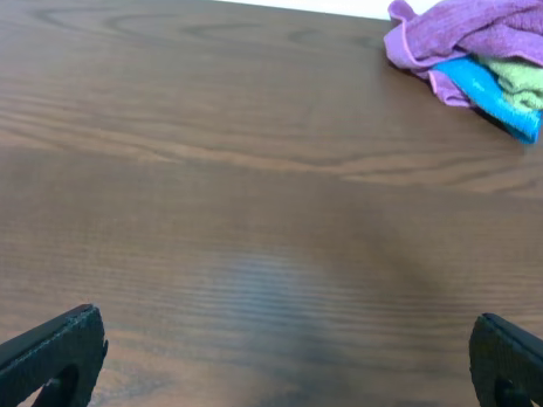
claw alignment to the blue cloth at (x=486, y=99): 213 mm to the right / 4 mm up
the green scrap at (x=528, y=80) left/right of gripper: Right
lateral and vertical TCP move to the purple cloth at (x=486, y=28): 212 mm to the right / 74 mm up
forward gap from fingertips along the gripper's pointing direction to the blue cloth at (x=486, y=99): 341 mm
forward gap from fingertips along the gripper's pointing direction to the purple cloth at (x=486, y=28): 370 mm
gripper-frame up/down to the green scrap at (x=528, y=80): 26 mm up
forward reach from the jaw tips to the green scrap at (x=528, y=80): 336 mm
